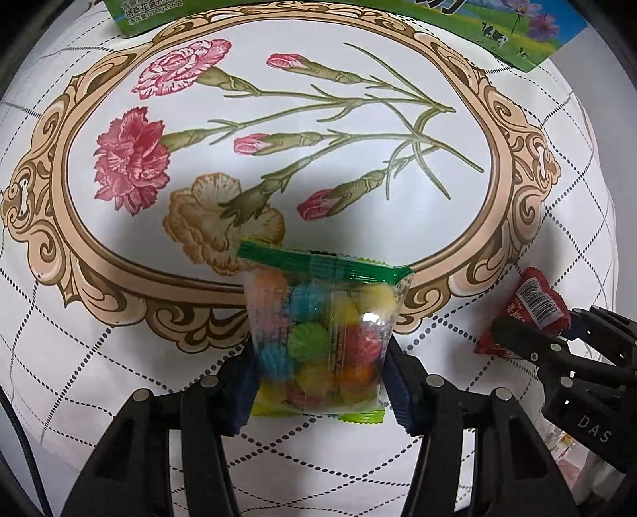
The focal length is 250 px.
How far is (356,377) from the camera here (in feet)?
0.298

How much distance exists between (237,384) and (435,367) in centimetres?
10.3

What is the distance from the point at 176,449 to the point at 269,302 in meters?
0.125

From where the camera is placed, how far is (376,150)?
0.300 ft

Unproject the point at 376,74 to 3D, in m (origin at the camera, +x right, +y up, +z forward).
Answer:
(0.026, 0.086, 0.082)

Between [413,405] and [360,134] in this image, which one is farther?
[360,134]

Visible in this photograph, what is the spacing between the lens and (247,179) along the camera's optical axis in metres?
0.088

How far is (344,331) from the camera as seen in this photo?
0.289 ft

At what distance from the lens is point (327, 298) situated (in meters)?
0.089

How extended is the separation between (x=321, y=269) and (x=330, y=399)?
55 millimetres

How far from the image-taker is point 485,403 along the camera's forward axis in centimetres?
6.6

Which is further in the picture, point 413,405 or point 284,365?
point 284,365

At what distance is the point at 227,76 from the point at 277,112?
0.097ft

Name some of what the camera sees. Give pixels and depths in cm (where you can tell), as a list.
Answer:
- white tablecloth (278,119): 8.3 cm
- clear candy bag (322,338)

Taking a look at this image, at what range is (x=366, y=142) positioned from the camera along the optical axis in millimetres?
90

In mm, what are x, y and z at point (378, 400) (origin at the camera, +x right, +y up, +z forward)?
(27, -61, 98)

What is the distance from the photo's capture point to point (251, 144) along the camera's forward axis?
3.30 inches
